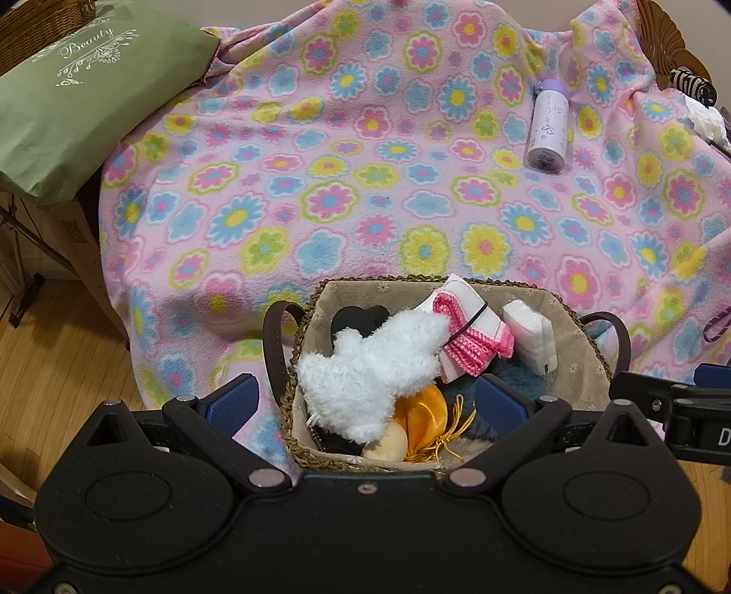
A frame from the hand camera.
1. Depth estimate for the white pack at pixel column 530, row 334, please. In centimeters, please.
Approx. 25.9 cm.
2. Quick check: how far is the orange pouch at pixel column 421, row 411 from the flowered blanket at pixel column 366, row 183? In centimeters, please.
Approx. 29.4 cm.
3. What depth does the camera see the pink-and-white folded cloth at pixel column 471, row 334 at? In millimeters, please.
Approx. 251 mm.
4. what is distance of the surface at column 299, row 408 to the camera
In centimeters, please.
Approx. 19.3 cm.
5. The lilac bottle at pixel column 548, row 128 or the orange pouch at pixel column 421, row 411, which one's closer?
The orange pouch.
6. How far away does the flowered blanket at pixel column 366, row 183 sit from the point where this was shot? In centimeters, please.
Approx. 41.3 cm.
